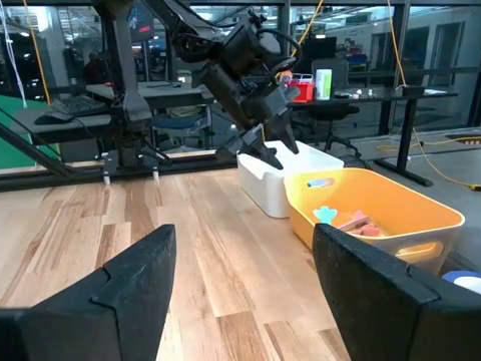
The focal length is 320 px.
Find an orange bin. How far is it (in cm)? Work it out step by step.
Location: (405, 220)
Edges: (288, 198), (457, 232)
Size in the image = sqrt((457 - 288)**2 + (232 - 198)**2) = 172 px
True size ~ 21.4 cm
Distance from the camera = focal length * true size / size in the image = 320 * 21.4 / 172 = 39.8 cm
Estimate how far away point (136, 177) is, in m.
0.744
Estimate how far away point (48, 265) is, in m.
0.425
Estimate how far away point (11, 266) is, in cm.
42.5
